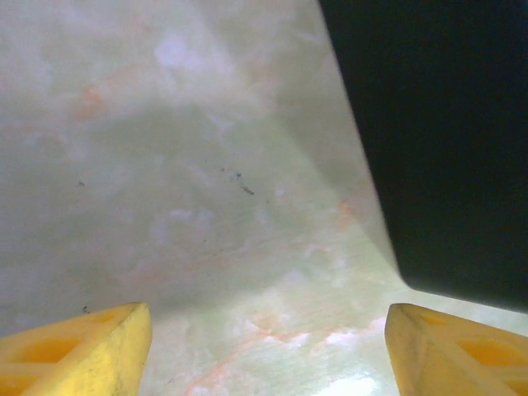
the painted box located at (446, 124) depth along approach from the fingertips: 4.8 cm
wrist-cam gripper alignment to the painted box located at (446, 124): 6.4 cm to the right / 3.8 cm up
